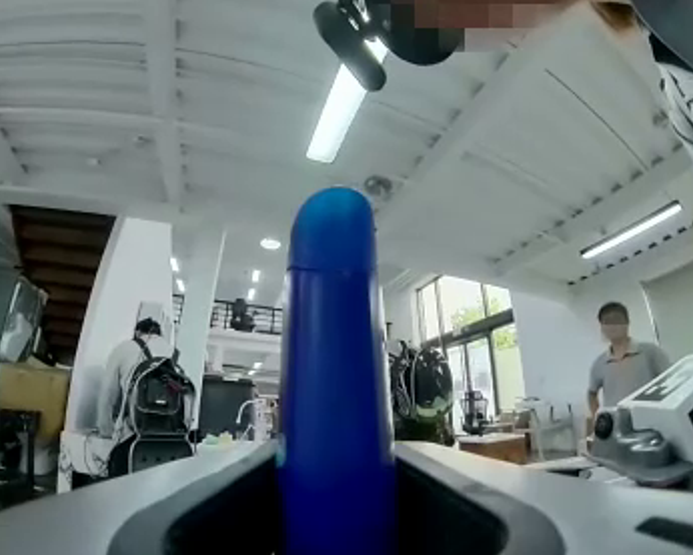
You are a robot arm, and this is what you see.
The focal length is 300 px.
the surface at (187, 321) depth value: 212 centimeters
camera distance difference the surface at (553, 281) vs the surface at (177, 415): 309 centimeters
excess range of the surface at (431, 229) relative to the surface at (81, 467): 205 centimeters
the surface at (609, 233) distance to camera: 302 centimeters
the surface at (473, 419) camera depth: 497 centimeters
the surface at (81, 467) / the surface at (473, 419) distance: 562 centimeters
